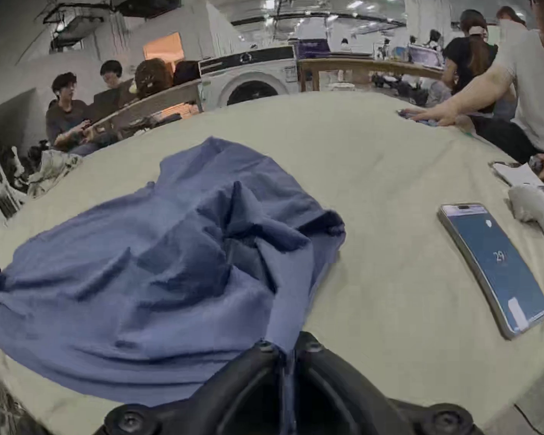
z offset pixel (x=381, y=120) from pixel (x=315, y=270) (m)	0.312
far object pixel (x=275, y=199) vs pixel (x=224, y=71)	pixel (x=224, y=71)
camera depth of pixel (x=347, y=126) (m)	0.427
pixel (x=441, y=245) range from camera (m)	0.155
pixel (x=306, y=318) z distance from camera (m)	0.131
